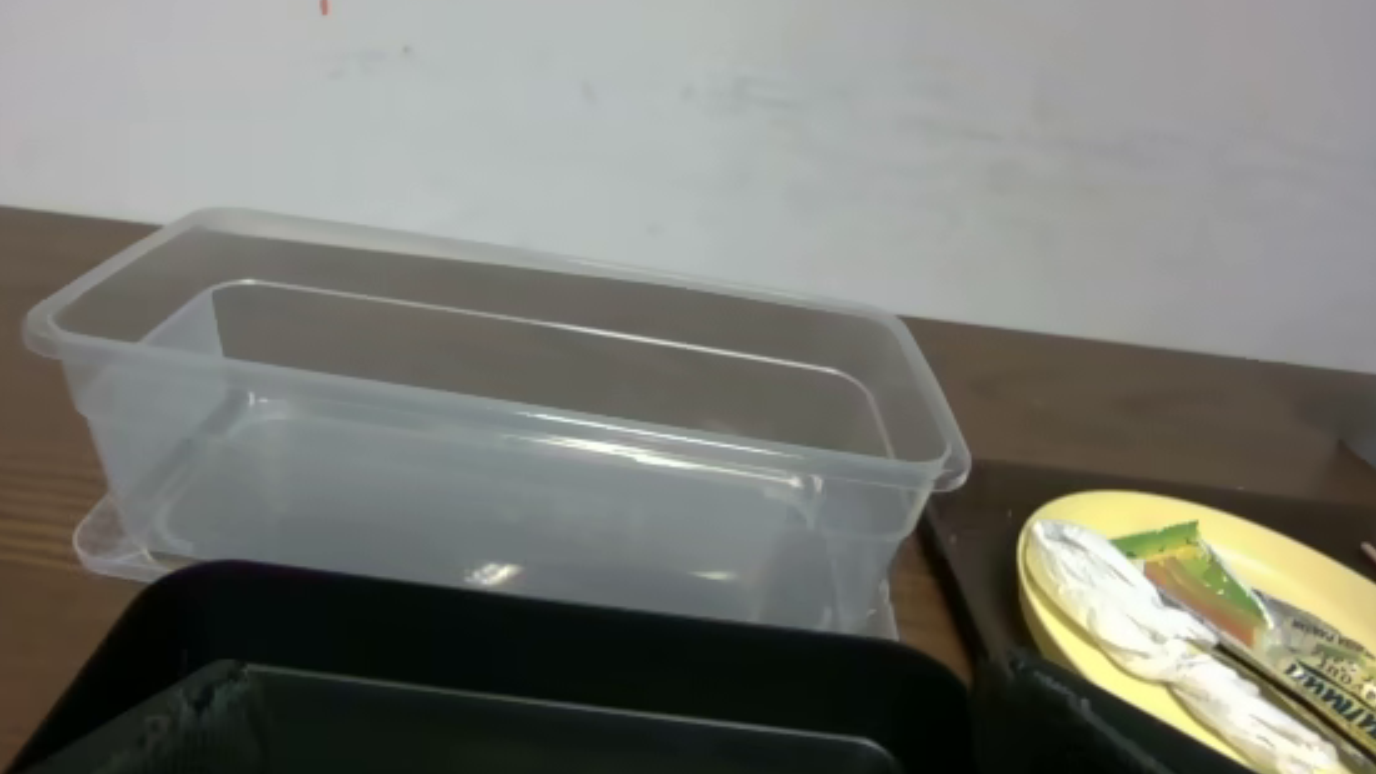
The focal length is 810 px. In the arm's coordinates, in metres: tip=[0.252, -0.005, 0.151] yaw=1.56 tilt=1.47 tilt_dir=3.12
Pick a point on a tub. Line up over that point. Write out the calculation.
Tub: pixel (508, 435)
Spot straight below the gripper: below the picture
Gap right in the picture ≈ -0.023 m
Gap up in the picture ≈ 0.153 m
Picture right, in the arm's axes = (cos(yaw), sin(yaw)) = (cos(1.56), sin(1.56)) = (0.011, 1.000)
Picture up, in the arm's axes = (-sin(yaw), cos(yaw)) = (-1.000, 0.011)
Move = gap right × picture right + gap up × picture up = -0.023 × (0.011, 1.000) + 0.153 × (-1.000, 0.011) = (-0.153, -0.021) m
Goal = tip + move = (0.252, -0.005) + (-0.153, -0.021) = (0.099, -0.026) m
Distance to move = √((-0.153)² + (-0.021)²) = 0.154 m
Lined up already (within 0.02 m)? 0.154 ≥ 0.02, so no
